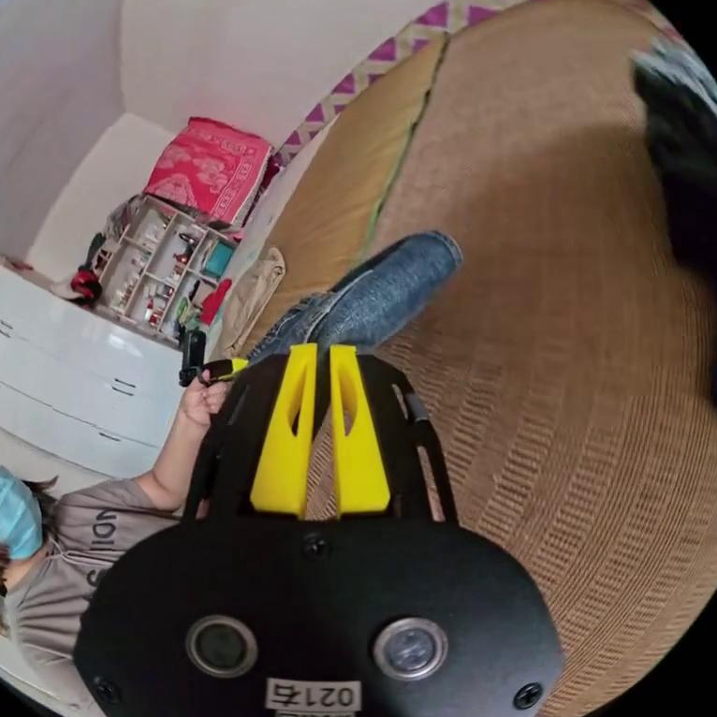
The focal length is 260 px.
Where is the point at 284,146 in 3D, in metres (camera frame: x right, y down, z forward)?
(-0.681, -2.089, 2.037)

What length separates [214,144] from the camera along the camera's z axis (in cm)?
182.4

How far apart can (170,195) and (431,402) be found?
2.826 m

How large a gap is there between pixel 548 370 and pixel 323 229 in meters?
0.720

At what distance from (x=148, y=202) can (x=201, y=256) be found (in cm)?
86.8

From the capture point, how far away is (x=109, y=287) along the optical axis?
1906mm

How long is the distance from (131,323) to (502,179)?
120.84 inches

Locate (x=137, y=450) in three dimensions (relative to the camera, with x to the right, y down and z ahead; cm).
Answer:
(-213.4, 95.4, 194.0)

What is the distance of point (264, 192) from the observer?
7.469ft

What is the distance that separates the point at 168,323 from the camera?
2348mm

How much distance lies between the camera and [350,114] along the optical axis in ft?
3.892

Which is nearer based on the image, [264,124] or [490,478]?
[490,478]

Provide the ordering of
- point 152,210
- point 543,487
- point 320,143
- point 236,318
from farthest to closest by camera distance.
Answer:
1. point 152,210
2. point 320,143
3. point 236,318
4. point 543,487

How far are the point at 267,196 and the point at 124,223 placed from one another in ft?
5.058

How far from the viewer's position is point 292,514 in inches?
2.29

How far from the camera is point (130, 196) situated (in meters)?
1.719

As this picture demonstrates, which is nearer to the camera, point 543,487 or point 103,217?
point 543,487

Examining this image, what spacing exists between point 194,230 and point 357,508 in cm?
305.5

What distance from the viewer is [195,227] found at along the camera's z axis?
7.224 ft

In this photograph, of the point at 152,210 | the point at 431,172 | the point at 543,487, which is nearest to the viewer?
the point at 543,487

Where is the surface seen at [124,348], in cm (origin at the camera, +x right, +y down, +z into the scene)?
(-205.9, -5.9, 177.3)

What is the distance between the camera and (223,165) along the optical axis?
6.270ft

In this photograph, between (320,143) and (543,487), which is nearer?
(543,487)
